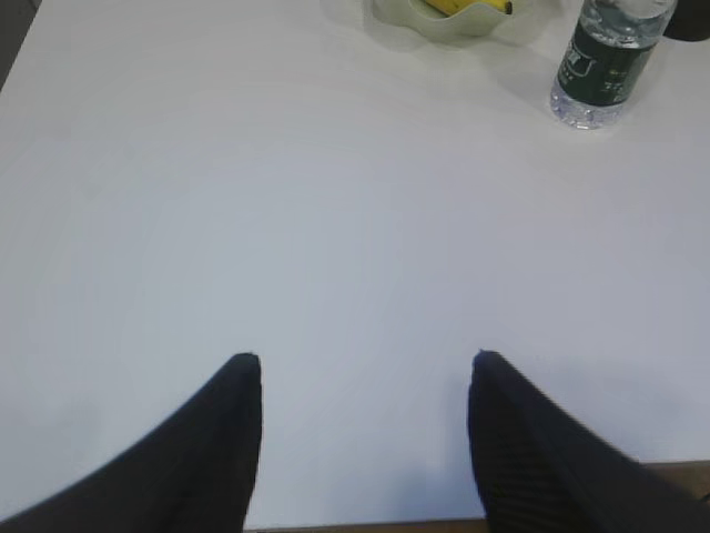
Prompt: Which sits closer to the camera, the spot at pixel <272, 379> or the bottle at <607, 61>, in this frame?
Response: The spot at pixel <272, 379>.

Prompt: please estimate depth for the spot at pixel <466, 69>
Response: About 49.6 centimeters.

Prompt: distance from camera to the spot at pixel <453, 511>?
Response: About 30.1 centimeters.

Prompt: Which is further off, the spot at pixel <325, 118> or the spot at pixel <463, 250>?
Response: The spot at pixel <325, 118>.

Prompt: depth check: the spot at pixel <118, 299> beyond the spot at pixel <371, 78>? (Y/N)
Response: N.

